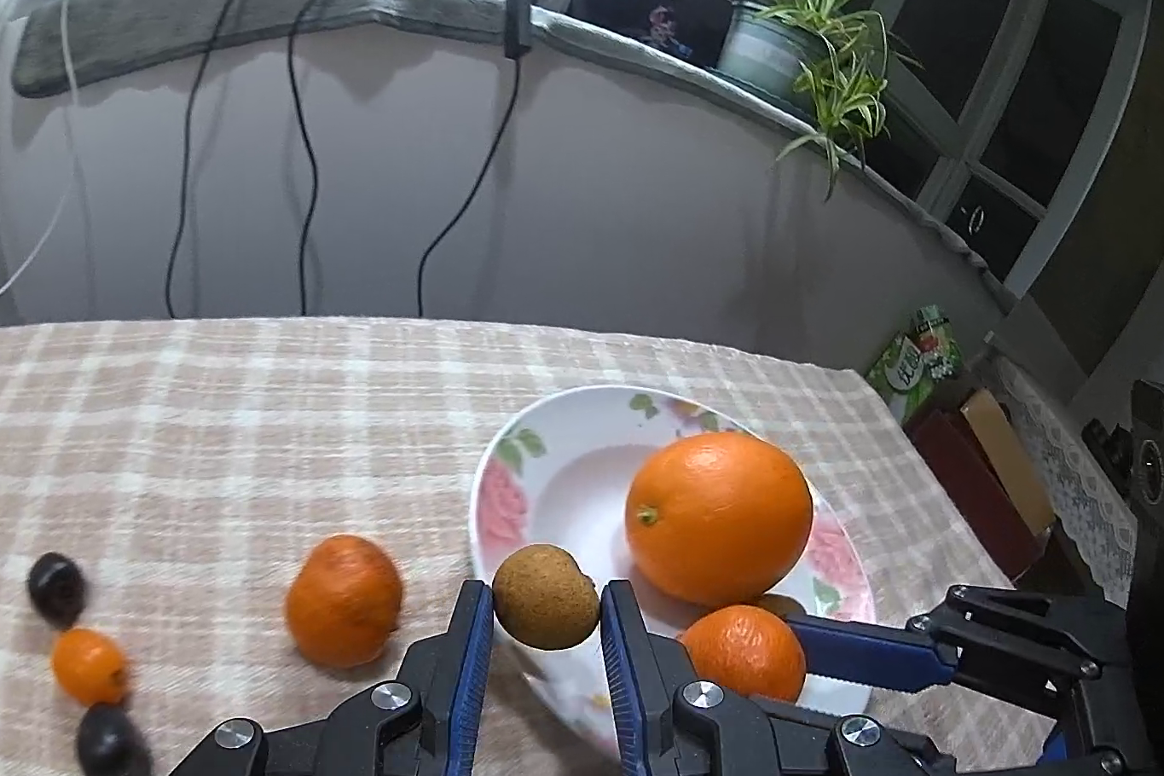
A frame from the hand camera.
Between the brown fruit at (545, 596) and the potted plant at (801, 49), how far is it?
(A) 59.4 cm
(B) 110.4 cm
A
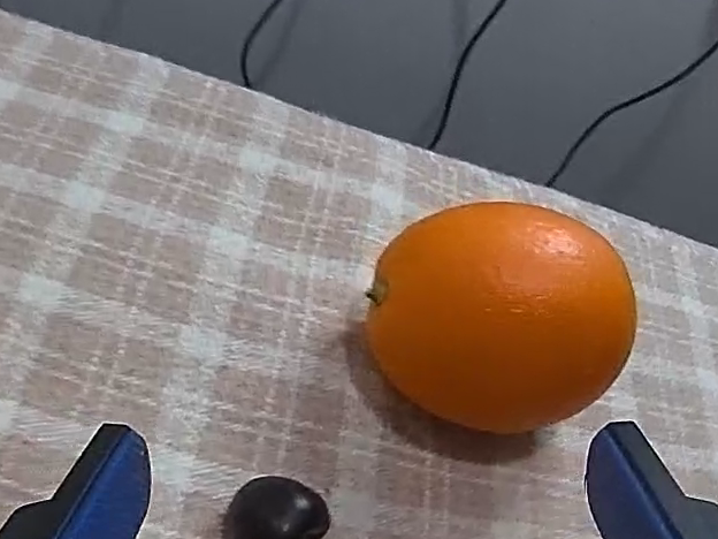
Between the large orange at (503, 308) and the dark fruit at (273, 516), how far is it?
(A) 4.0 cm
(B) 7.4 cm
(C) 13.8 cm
B
